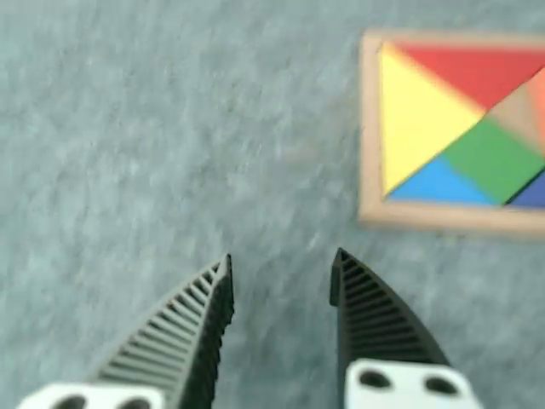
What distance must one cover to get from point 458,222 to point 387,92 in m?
0.068

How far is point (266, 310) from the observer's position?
6.31 inches

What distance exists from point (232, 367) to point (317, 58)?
0.150 m

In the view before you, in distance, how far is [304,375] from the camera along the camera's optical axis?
152 mm

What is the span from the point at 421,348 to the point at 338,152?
113mm

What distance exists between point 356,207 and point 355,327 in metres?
0.088

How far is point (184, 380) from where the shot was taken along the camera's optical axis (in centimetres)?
7.7

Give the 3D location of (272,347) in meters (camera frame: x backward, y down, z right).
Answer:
(-0.156, 0.059, 0.003)

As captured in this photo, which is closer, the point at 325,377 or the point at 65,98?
the point at 325,377

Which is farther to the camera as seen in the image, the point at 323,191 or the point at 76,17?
the point at 76,17

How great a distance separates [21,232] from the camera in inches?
6.79

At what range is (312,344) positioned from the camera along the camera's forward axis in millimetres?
155

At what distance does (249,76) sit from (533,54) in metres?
0.139

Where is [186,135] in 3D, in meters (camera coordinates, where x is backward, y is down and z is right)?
(-0.186, -0.031, -0.037)

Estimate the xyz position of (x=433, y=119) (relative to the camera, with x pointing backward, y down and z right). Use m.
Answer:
(-0.181, -0.038, 0.079)

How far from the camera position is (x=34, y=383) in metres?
0.155

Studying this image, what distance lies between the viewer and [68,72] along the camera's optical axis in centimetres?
20.0

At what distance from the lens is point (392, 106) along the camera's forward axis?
183mm

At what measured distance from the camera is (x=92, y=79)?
0.647 feet

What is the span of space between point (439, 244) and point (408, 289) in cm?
2.4
